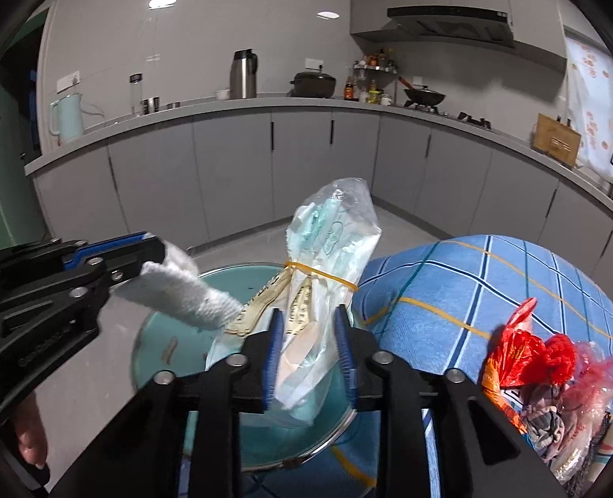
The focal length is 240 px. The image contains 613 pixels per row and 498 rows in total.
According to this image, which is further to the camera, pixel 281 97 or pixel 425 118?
pixel 425 118

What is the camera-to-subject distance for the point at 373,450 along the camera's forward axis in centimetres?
10.8

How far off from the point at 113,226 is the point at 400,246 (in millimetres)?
1550

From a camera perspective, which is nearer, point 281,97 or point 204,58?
point 281,97

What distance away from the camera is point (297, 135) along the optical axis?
1211mm

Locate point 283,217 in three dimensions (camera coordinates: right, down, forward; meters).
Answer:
(-0.141, -0.190, 1.454)

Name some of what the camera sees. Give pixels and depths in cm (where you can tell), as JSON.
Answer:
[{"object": "white tissue wad", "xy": [184, 290]}, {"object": "teal bowl", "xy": [164, 333], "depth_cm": 21.8}]

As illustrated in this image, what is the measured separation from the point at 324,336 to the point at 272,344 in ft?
0.10

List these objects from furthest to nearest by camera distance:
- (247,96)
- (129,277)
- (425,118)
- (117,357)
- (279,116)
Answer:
(425,118) > (279,116) > (247,96) > (117,357) > (129,277)

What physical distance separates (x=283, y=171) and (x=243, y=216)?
328 mm

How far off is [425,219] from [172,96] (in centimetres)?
184.1

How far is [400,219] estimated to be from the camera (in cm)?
167.2

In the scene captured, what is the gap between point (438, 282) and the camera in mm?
235

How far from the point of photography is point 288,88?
1.56m

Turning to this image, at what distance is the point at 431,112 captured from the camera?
4.304 ft

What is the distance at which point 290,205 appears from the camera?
4.719ft

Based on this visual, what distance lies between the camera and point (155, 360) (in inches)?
7.62

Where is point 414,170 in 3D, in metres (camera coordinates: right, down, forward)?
(0.708, -0.516, 1.430)
